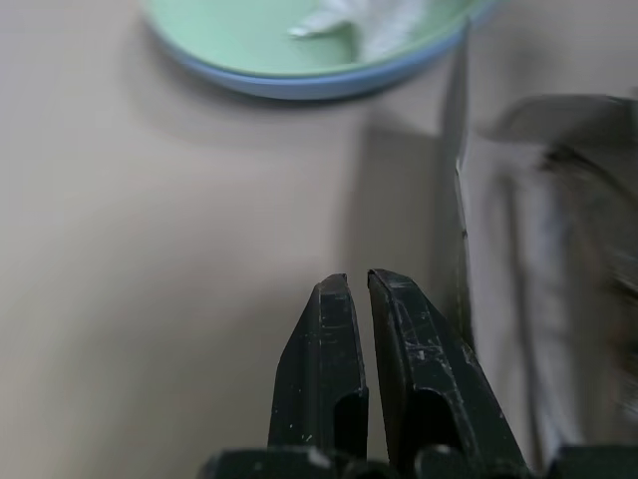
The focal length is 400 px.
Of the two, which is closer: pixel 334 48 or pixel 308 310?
pixel 308 310

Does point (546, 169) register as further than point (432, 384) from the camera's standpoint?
Yes

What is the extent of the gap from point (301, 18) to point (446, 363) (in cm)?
21.5

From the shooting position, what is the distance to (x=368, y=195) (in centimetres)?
17.5

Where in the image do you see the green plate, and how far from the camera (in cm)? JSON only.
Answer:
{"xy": [298, 44], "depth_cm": 21.1}

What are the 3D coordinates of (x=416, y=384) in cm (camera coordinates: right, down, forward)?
(1.5, 2.2, 6.1)

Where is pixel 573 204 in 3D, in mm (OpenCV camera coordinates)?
(101, -15, 154)

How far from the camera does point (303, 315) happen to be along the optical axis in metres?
0.078

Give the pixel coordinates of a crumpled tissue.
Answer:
(363, 15)

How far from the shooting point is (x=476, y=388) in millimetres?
61

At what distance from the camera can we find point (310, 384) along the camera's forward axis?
0.062 meters

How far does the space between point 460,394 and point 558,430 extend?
0.082 m

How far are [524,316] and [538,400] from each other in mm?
27

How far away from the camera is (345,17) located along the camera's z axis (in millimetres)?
206

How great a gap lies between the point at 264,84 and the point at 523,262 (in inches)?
5.19

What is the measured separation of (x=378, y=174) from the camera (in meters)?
0.178

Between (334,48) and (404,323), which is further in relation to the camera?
(334,48)

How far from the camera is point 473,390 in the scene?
2.40 inches

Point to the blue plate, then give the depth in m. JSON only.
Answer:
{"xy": [329, 84], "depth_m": 0.176}

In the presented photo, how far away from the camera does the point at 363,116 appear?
0.194 meters
